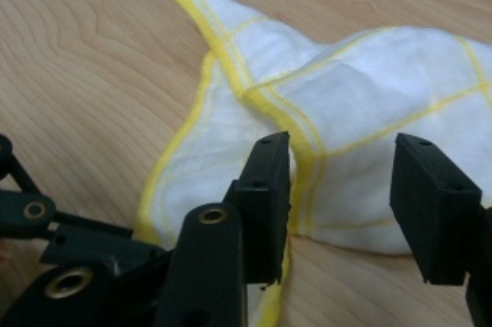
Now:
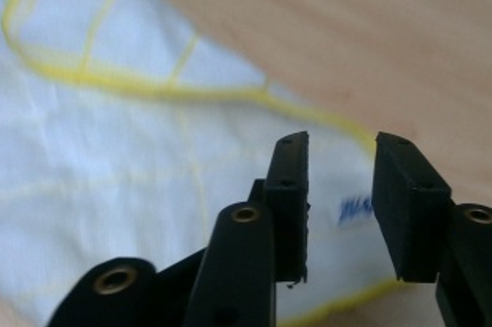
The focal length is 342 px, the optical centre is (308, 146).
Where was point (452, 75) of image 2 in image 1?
out of view
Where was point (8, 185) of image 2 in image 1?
hidden
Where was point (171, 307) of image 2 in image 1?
on the gripper
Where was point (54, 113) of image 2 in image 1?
hidden
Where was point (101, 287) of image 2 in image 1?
on the gripper
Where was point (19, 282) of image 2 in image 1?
out of view
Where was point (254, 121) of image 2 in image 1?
hidden
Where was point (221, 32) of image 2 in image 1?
hidden
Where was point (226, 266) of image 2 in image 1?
on the gripper
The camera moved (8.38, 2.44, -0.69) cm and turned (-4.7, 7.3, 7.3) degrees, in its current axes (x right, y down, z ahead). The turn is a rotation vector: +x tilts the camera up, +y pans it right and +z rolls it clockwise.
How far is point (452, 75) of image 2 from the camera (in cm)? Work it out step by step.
Match in image 1: out of view, so can't triangulate
Depth ≈ 20.9 cm
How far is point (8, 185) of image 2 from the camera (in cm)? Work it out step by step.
Match in image 1: hidden, so can't triangulate
Depth ≈ 15.2 cm
